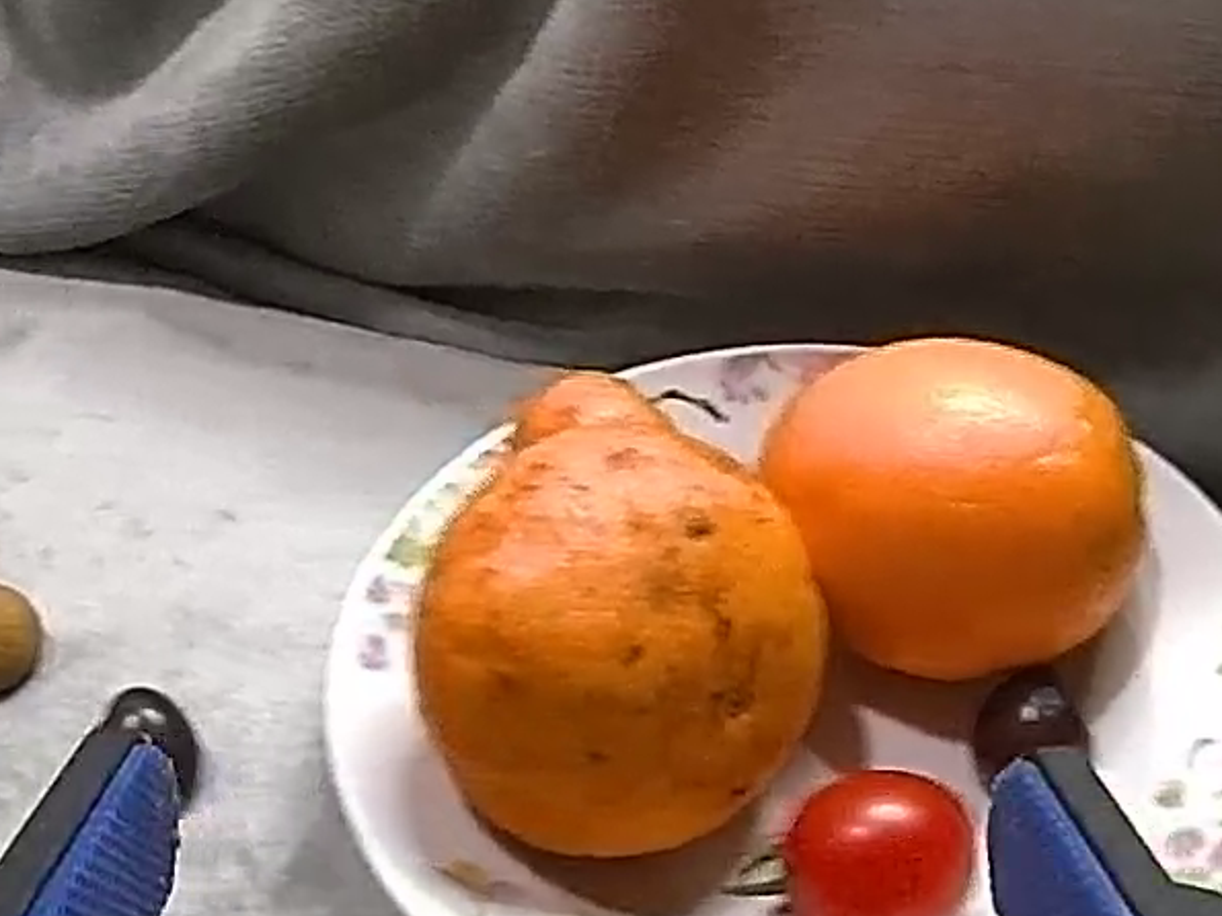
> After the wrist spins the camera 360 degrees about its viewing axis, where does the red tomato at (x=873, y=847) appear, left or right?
Right.
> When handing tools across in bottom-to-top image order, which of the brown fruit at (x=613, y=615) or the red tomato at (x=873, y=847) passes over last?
The brown fruit.
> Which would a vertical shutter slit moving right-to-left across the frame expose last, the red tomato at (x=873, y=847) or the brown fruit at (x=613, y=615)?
The brown fruit.
